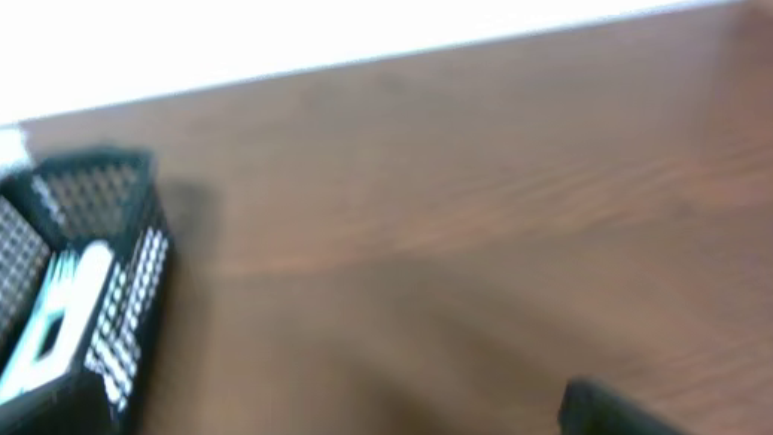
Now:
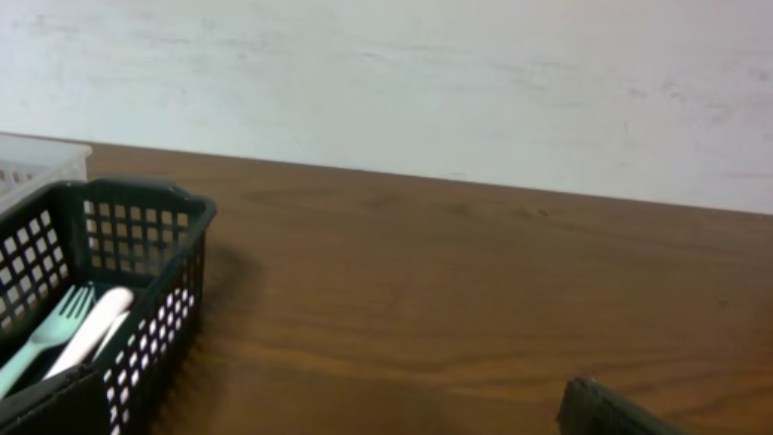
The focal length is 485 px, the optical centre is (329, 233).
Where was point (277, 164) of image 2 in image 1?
[211, 89]
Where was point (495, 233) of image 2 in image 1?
[427, 100]
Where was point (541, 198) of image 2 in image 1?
[468, 52]
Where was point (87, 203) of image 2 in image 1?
[38, 183]
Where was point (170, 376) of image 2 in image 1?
[165, 310]
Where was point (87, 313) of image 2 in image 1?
[77, 279]
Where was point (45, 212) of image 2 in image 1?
[5, 203]
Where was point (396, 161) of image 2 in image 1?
[323, 54]
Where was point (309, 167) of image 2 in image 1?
[241, 83]
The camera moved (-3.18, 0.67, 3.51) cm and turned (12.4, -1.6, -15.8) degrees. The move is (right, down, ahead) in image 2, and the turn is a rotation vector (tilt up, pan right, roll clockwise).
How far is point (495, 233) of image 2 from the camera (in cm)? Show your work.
In image 1: (427, 100)
Lens distortion: small
With the camera's turn undone = (427, 100) rotated by (-12.4, 1.6, 15.8) degrees = (456, 239)
Disparity in x = 456 - 495 = -39 px
Pixels from centre = 456 - 329 = 127 px
Depth = (focal length * move right - pixels from centre * move ahead) / disparity = (485 * (-3.18) - 127 * 3.51) / (-39) = (-1542.3 - 445.77) / (-39) = -1988.07 / (-39) = 51.0 cm
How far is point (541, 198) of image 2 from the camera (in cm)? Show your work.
In image 1: (468, 52)
Lens distortion: small
With the camera's turn undone = (468, 52) rotated by (-12.4, 1.6, 15.8) degrees = (504, 206)
Disparity in x = 504 - 541 = -37 px
Pixels from centre = 504 - 329 = 175 px
Depth = (focal length * move right - pixels from centre * move ahead) / disparity = (485 * (-3.18) - 175 * 3.51) / (-37) = (-1542.3 - 614.25) / (-37) = -2156.55 / (-37) = 58.3 cm
